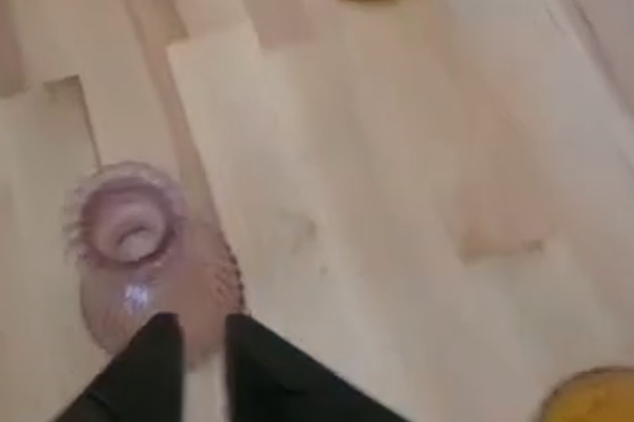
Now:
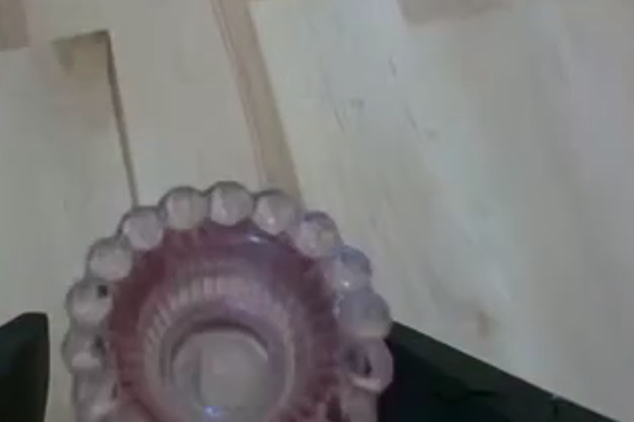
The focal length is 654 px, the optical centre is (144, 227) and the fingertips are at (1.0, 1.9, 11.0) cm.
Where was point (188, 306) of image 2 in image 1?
[121, 222]
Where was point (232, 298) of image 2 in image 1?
[139, 215]
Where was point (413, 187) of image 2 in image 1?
[268, 155]
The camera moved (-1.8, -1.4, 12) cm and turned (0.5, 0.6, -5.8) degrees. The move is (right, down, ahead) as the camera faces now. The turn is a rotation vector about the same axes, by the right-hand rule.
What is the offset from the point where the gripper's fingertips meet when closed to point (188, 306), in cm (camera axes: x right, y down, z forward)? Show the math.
Match in image 1: (121, 222)
Lens distortion: small
Without the rotation = (121, 222) rotated by (-0.5, -0.6, 5.8) degrees = (114, 225)
Shift in y = 225 - 306 = -81 px
Pixels from centre = 225 - 227 = -2 px
Depth = (focal length × move down - pixels from centre × move ahead) / shift = (654 × (-1.4) - (-2) × 12) / (-81) = (-915.6 - (-24)) / (-81) = -891.6 / (-81) = 11.0 cm
Right of the camera = (x - centre x) × depth / focal length = (188 - 144) × 11.0 / 654 = 0.7 cm
Down from the camera = (y - centre y) × depth / focal length = (306 - 227) × 11.0 / 654 = 1.3 cm
From the fingertips = (right, down, depth) - fingertips = (0.7, 1.3, 11.0) - (1.0, 1.9, 11.0) = (-0.3, -0.6, 0.0) cm
Between the fingers? yes
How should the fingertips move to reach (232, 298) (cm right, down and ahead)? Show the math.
Match in image 1: (139, 215)
Lens distortion: small
Without the rotation = (139, 215) rotated by (-0.5, -0.6, 5.8) degrees = (133, 220)
Shift in x = 133 - 232 = -99 px
Pixels from centre = 133 - 144 = -11 px
Depth = (focal length × move right - pixels from centre × move ahead) / shift = (654 × (-1.8) - (-11) × 12) / (-99) = (-1177.2 - (-132)) / (-99) = -1045.2 / (-99) = 10.6 cm
Right of the camera = (x - centre x) × depth / focal length = (232 - 144) × 10.6 / 654 = 1.4 cm
Down from the camera = (y - centre y) × depth / focal length = (298 - 227) × 10.6 / 654 = 1.2 cm
From the fingertips = (right, down, depth) - fingertips = (1.4, 1.2, 10.6) - (1.0, 1.9, 11.0) = (0.4, -0.7, -0.4) cm
Between the fingers? yes
